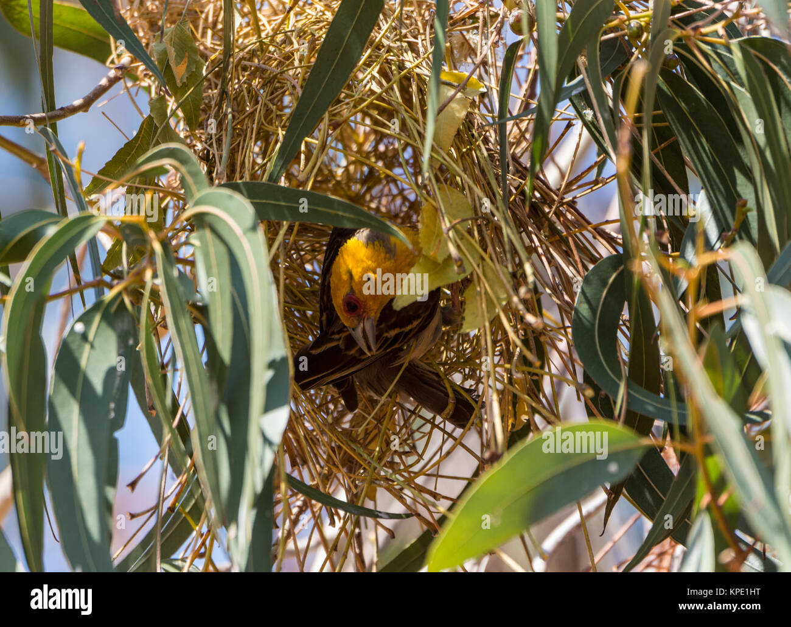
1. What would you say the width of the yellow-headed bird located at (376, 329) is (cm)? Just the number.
4.5
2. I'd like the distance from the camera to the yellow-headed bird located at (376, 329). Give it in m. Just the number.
0.279
